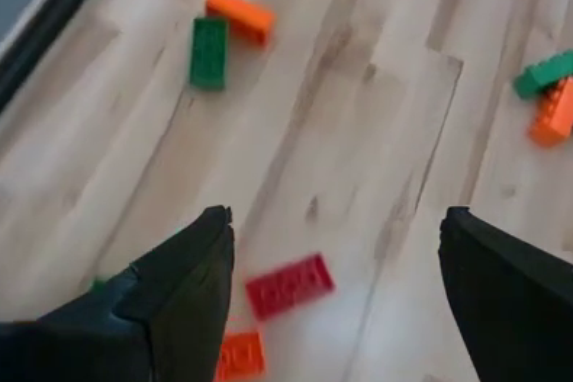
Q1. If I put my fingers on the right side of the orange block seen at (560, 103), from the camera's view, are they between the orange block seen at (560, 103) and the red block seen at (289, 286)?
A1. no

Q2. If a laser pointer's dot moved from the orange block seen at (560, 103) to the red block seen at (289, 286) on a screen displaying this picture, would it travel right or left?
A2. left

